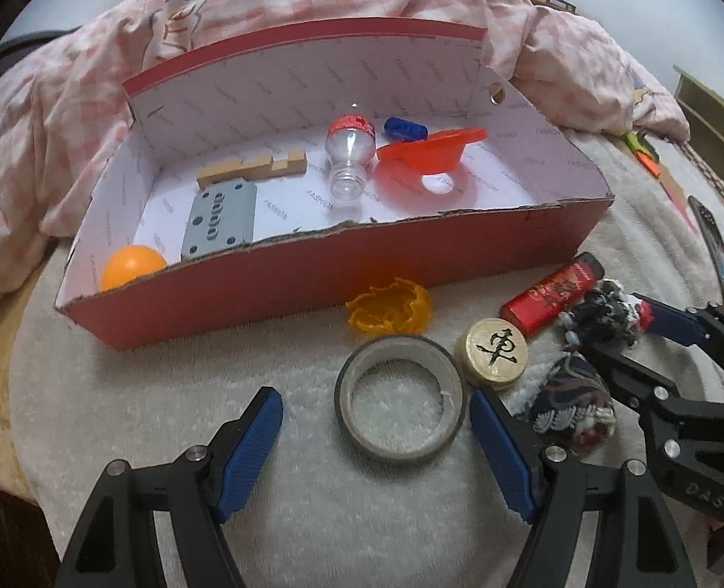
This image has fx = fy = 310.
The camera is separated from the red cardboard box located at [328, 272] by 4.7 inches.
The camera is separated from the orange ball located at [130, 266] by 4.5 inches.
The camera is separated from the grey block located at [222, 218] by 6.3 inches.
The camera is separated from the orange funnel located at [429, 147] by 5.8 inches.
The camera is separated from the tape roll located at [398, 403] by 4.6 inches.
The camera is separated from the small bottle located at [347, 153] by 6.2 inches.
